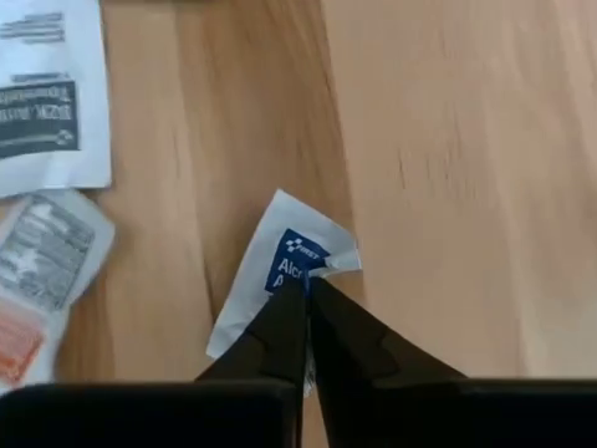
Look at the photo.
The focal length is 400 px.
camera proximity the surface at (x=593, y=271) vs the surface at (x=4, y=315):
the surface at (x=4, y=315)
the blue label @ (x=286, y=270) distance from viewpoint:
11.1 centimetres
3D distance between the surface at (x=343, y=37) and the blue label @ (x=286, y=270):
7.0 centimetres
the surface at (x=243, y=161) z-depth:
11.3 centimetres
